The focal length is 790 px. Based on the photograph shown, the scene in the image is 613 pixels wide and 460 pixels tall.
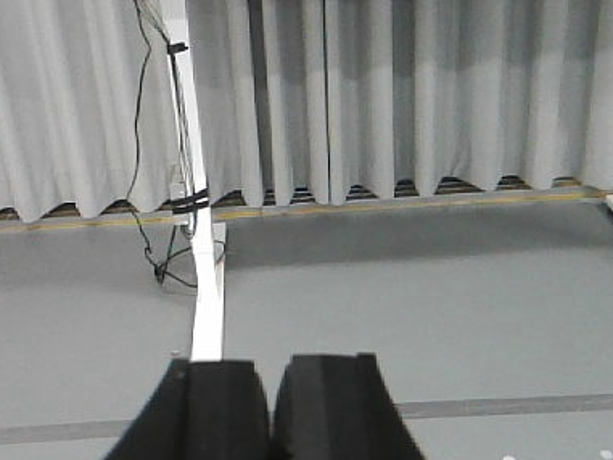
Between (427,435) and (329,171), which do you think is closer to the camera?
(427,435)

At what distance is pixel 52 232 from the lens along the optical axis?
82.68 inches

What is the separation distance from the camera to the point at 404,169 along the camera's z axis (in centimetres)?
215.5

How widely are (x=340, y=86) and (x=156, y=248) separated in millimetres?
615

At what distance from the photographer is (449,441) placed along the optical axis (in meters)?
1.390

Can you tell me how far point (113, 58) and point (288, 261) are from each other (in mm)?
655

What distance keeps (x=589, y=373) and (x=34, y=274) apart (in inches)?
49.80

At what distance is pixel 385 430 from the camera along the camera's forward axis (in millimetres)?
96

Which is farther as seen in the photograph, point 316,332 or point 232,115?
point 232,115

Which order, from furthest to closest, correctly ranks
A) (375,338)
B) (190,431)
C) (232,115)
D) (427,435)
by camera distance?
(232,115) > (375,338) > (427,435) > (190,431)

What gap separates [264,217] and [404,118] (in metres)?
0.456

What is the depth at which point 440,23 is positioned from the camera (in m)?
1.923

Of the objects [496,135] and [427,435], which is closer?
[427,435]

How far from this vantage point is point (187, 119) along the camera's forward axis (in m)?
1.521

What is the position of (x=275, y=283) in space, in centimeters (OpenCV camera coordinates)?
(-7.2, 12.6, 185.2)

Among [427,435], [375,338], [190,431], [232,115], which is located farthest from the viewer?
[232,115]

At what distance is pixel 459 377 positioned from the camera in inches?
60.53

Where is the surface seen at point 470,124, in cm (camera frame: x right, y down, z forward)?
(42.7, -27.5, 208.7)

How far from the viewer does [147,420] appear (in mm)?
96

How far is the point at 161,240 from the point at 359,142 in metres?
0.579

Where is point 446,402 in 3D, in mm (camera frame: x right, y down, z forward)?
(255, 317, 1479)

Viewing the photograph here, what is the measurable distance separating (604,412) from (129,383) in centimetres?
87.2

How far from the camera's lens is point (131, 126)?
2002 mm
